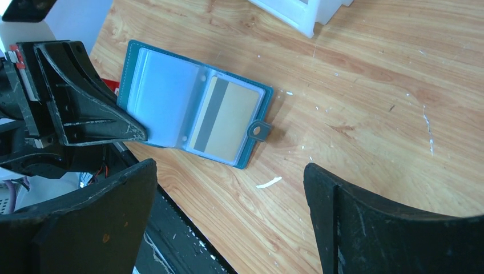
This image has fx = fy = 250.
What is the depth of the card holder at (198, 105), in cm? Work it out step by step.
Real span ≈ 16.3 cm
Opposite edges: (120, 85), (268, 134)
Span in pixels = √((268 − 120)² + (134 − 85)²) = 156 px
Distance = focal length × real span ÷ span in pixels = 250 × 16.3 ÷ 156 = 26.1 cm
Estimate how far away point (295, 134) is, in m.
0.274
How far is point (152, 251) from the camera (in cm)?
36.2
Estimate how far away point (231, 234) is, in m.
0.298
